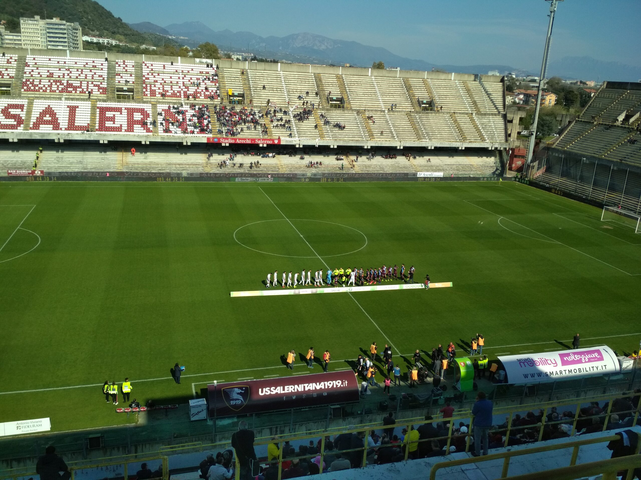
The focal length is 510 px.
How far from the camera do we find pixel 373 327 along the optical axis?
2470cm

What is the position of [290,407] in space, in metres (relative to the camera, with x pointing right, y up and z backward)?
(-1.04, -5.71, -17.52)

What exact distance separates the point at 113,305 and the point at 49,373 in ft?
18.7

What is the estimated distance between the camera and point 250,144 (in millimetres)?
57375

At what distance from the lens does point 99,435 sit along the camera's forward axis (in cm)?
1514

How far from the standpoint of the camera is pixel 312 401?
1770 centimetres

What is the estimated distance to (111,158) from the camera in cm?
5225

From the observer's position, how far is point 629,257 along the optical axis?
36.0m

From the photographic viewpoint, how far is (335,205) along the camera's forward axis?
149ft

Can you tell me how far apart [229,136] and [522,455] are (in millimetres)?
52536

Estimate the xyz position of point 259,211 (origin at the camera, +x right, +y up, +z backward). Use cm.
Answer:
(-498, 233, -4216)

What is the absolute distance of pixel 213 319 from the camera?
2436 cm

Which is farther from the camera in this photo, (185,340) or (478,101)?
(478,101)

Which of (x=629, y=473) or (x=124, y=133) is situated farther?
(x=124, y=133)

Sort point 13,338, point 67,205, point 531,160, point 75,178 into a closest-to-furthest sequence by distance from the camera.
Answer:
point 13,338 → point 67,205 → point 75,178 → point 531,160

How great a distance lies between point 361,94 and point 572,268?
41.4 meters

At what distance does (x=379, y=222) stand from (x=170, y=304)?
19.9 meters

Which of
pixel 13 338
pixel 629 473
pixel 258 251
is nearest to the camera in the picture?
pixel 629 473

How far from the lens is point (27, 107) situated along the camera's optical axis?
176 feet

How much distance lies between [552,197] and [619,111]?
14.1 m

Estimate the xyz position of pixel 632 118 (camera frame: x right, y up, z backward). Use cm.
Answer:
(3349, 1303, -5525)

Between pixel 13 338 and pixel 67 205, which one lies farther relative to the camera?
pixel 67 205

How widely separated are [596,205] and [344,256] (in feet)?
103
